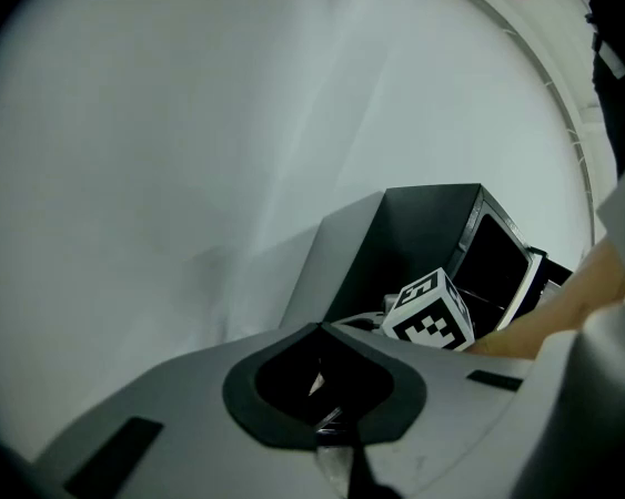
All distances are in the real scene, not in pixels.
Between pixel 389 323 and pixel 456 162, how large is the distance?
73.1cm

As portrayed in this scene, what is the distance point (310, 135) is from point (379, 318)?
468mm

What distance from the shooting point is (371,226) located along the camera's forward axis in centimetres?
55.6

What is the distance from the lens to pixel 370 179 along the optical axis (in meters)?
0.515

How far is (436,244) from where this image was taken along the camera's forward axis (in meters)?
0.259

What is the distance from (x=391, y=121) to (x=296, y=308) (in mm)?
781

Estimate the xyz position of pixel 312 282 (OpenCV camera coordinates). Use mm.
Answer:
(0, 124, 625)

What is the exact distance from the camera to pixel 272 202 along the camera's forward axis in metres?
0.460

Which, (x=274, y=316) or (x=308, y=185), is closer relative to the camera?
(x=308, y=185)

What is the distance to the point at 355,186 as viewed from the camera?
52.3cm

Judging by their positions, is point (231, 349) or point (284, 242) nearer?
point (231, 349)

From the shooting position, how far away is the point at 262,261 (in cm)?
51.7

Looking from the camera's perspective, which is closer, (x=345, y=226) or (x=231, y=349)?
(x=231, y=349)

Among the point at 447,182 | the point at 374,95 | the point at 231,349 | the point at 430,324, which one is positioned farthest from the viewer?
the point at 447,182

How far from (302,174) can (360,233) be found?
0.925 ft

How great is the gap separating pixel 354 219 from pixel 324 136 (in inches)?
11.01

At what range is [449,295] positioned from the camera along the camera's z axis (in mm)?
123

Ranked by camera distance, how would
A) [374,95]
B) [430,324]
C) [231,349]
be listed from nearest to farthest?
[231,349] < [430,324] < [374,95]

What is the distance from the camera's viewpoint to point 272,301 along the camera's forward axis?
56.1 centimetres

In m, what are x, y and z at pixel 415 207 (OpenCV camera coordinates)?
(0.243, -0.096, 0.350)

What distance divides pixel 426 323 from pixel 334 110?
0.532 meters

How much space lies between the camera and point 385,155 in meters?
0.488

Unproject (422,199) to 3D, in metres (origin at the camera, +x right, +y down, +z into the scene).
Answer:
(0.252, -0.114, 0.333)
